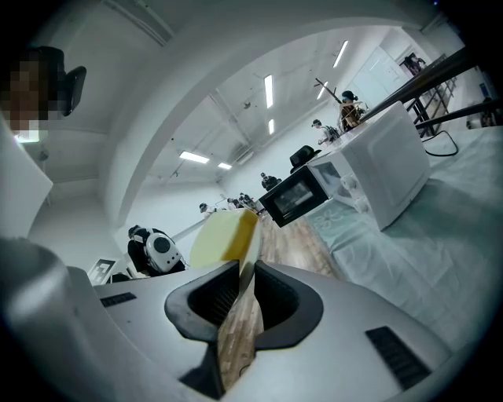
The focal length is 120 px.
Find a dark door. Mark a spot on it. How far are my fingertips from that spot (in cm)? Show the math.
Where the fingertips would meet: at (241, 258), depth ≈ 10.7 cm
Dark door: at (298, 197), depth ≈ 67.0 cm
Ahead = object depth − fingertip depth = 67.0 − 10.7 = 56.3 cm
Right of the fingertips ≈ 29.6 cm
Down from the fingertips ≈ -8.1 cm
Total distance = √(ahead² + right² + down²) = √(56.3² + 29.6² + (-8.1)²) = 64.1 cm
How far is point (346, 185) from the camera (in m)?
0.229
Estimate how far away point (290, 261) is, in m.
1.504
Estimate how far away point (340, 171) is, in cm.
25.1
